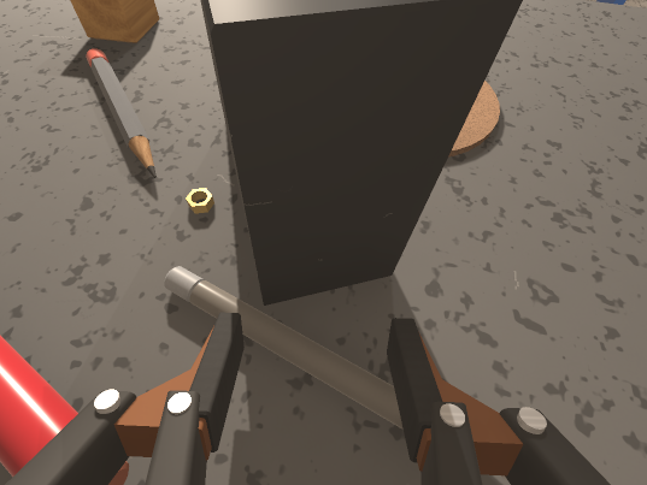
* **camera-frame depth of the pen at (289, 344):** 0.10 meters
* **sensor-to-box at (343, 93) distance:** 0.06 meters
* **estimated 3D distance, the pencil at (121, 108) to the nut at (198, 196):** 0.07 meters
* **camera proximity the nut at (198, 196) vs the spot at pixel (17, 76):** The nut at (198, 196)
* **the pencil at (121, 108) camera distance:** 0.16 meters
